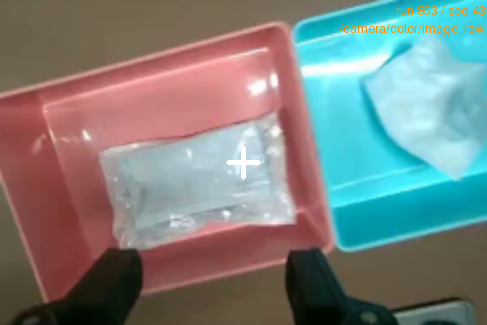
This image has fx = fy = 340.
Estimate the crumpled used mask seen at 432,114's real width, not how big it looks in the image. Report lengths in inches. 5.8
